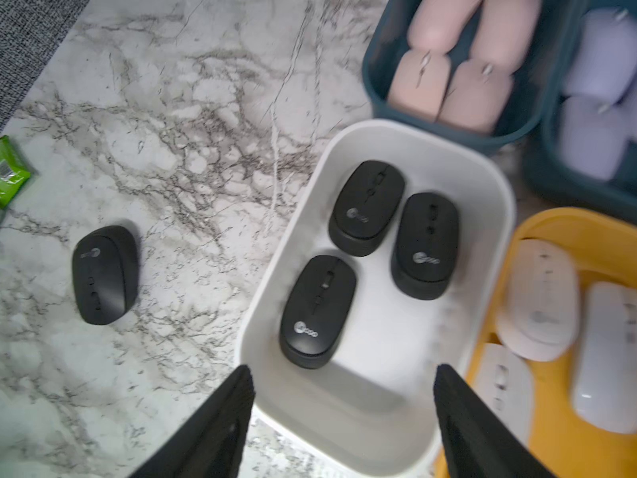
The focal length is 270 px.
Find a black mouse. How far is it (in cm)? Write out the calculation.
Pixel: (317, 307)
Edges: (287, 301), (345, 320)
Apparent span = sqrt((345 - 287)^2 + (320 - 301)^2) = 61 px
True span ≈ 5.5 cm
Distance = focal length * true span / apparent span = 270 * 5.5 / 61 = 24.3 cm
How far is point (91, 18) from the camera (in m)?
0.42
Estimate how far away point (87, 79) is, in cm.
38.4
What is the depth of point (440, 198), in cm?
26.3
